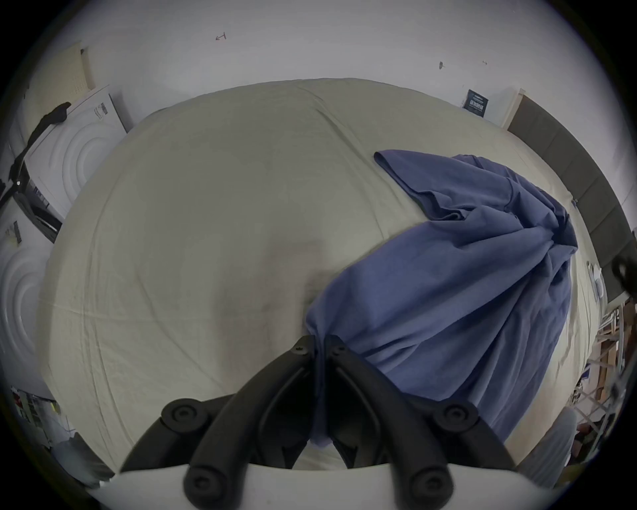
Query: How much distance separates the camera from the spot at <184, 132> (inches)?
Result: 11.0 in
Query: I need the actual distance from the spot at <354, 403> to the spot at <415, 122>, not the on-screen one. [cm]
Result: 46.1 cm
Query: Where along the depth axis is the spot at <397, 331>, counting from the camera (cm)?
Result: 12.4 cm
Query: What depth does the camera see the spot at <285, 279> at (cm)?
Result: 14.3 cm
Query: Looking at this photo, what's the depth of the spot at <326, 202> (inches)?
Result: 7.0 in
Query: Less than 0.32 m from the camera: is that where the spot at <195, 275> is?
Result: yes
